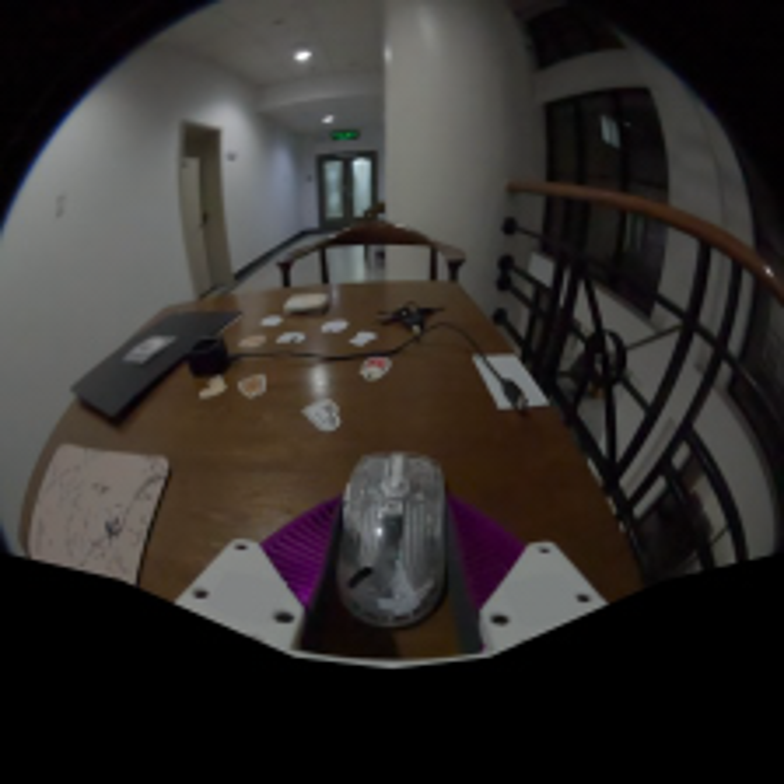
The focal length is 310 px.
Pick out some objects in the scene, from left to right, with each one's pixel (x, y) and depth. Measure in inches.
black cylindrical object: [208, 358], 13.1 in
small paper sticker: [215, 386], 12.6 in
small paper sticker: [250, 386], 12.6 in
small paper sticker: [323, 414], 11.2 in
wooden chair: [369, 232], 45.8 in
small paper sticker: [372, 369], 13.7 in
white paper sheet: [505, 365], 14.1 in
black cable: [516, 397], 11.5 in

